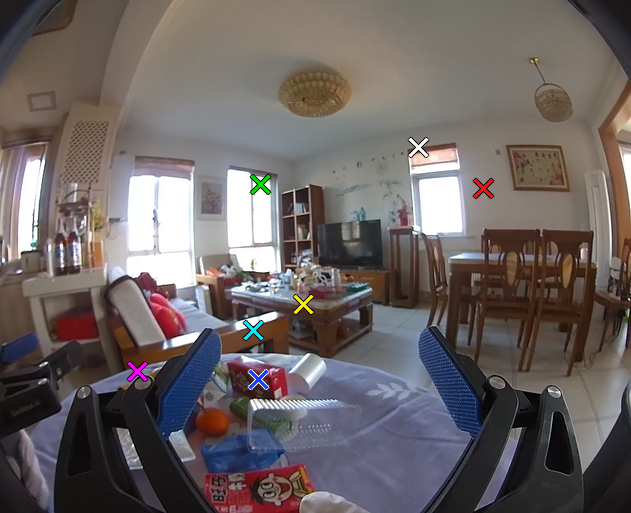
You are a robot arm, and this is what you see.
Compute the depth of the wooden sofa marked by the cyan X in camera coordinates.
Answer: 1.08 meters
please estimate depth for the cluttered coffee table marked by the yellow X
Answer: 1.97 meters
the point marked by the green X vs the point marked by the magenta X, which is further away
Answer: the point marked by the green X
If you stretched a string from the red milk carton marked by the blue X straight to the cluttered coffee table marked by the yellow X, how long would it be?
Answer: 1.69 meters
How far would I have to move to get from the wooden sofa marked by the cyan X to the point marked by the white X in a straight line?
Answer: 3.56 meters
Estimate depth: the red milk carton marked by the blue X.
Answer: 0.29 meters
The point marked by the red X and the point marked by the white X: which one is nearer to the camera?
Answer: the point marked by the red X
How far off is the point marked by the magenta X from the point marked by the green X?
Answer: 4.50 meters
